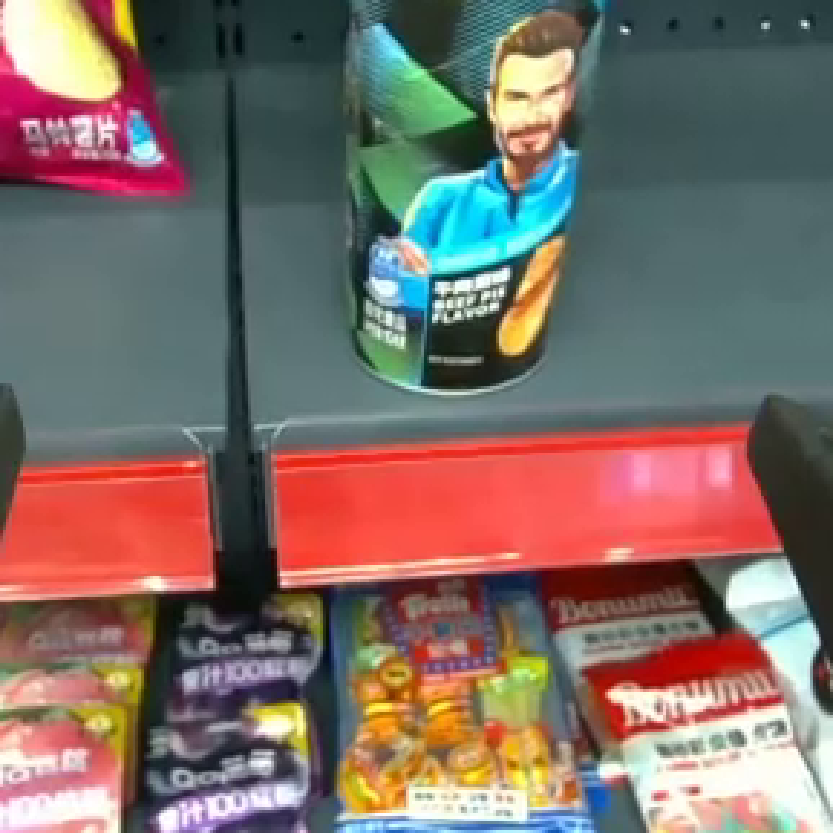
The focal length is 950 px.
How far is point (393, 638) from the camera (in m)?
0.664
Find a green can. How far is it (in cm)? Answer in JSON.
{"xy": [479, 4], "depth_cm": 20.8}
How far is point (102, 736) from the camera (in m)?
0.613
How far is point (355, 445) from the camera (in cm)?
26.9
